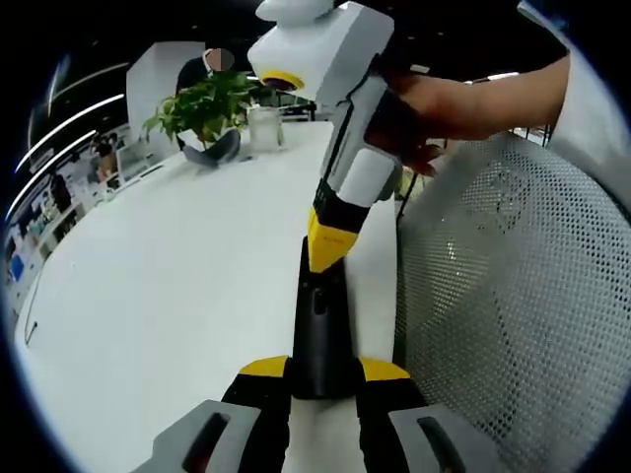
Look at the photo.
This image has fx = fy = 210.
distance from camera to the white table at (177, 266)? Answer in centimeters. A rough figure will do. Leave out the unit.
19

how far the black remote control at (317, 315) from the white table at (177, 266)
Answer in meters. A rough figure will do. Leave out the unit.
0.17

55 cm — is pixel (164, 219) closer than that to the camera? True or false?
true

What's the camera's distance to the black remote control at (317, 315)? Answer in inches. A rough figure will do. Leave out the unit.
5

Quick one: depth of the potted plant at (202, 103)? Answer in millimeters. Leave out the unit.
384

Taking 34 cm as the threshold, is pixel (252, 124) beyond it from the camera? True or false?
true

